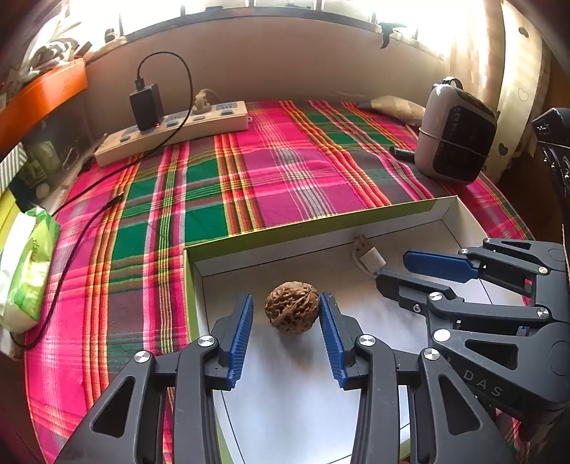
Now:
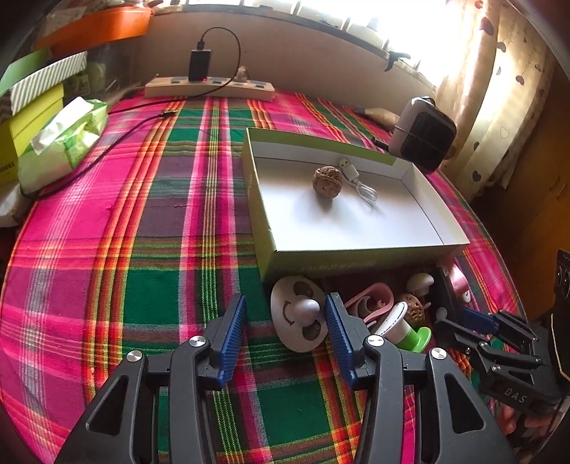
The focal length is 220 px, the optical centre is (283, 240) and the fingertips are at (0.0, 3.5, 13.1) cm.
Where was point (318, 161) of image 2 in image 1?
[311, 251]
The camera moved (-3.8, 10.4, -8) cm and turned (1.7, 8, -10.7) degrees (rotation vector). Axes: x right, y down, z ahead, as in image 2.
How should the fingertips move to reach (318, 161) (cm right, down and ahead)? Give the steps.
In image 1: (311, 251)
Lens distortion: small
Without the rotation = (311, 251) rotated by (-1.7, -8, 10.7) degrees = (277, 260)
Disparity in y = 260 - 161 = 99 px
Pixels from centre = 260 - 240 = 20 px
Depth = (focal length × move down - pixels from centre × move ahead) / disparity = (220 × 10.4 - 20 × (-8)) / 99 = (2288 - (-160)) / 99 = 2448 / 99 = 24.7 cm
Right of the camera ≈ 4.1 cm
Down from the camera ≈ -9.4 cm
Offset = (right, down, depth) - fingertips = (4.1, -9.4, 24.7) - (0.0, 3.5, 13.1) = (4.1, -12.9, 11.6) cm
Would the fingertips close on that exact spot? no
